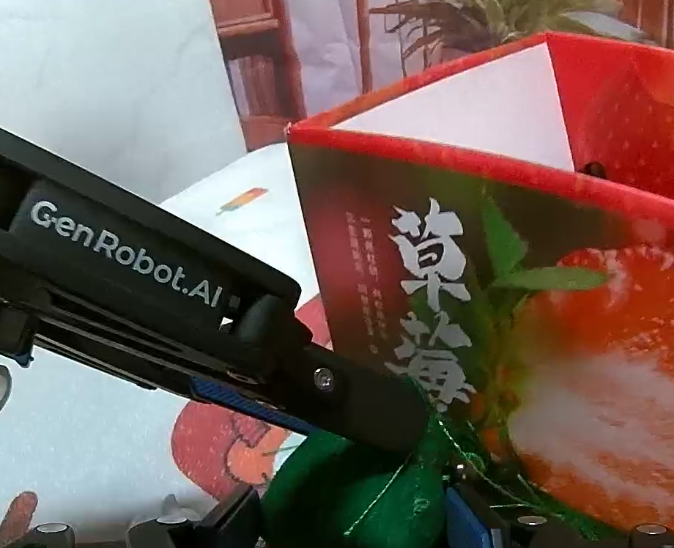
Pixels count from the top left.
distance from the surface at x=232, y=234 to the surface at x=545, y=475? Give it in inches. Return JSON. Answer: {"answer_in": 12.0}
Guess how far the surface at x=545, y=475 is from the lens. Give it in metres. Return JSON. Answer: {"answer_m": 0.181}
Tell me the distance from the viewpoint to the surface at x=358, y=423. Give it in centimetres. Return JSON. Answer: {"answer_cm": 12.3}
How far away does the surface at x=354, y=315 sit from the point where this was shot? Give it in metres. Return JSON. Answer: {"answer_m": 0.213}
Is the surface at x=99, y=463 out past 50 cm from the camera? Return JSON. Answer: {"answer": false}
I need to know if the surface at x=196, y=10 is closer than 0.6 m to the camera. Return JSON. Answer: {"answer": false}
